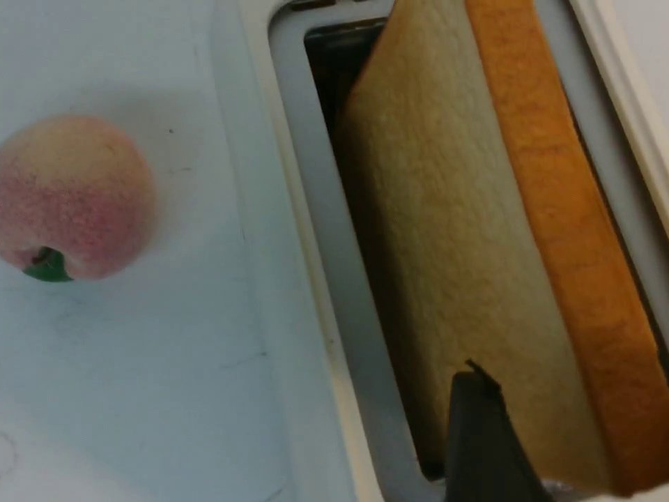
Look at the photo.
Query: Point column 203, row 51 and point column 24, row 368: which is further from the camera?
Result: Point column 203, row 51.
Query: Point column 84, row 93 and point column 86, row 459: which is further from the camera?
Result: Point column 84, row 93.
Query: Point column 49, row 282 and point column 665, row 287: which is further from the camera?
Result: Point column 49, row 282.
Query: How far is point column 326, row 62 from me, looking through this camera?
Result: Roughly 7.4 inches.
Query: What's the spatial distance between point column 326, row 62 and point column 86, row 459?
Result: Roughly 8.4 inches.
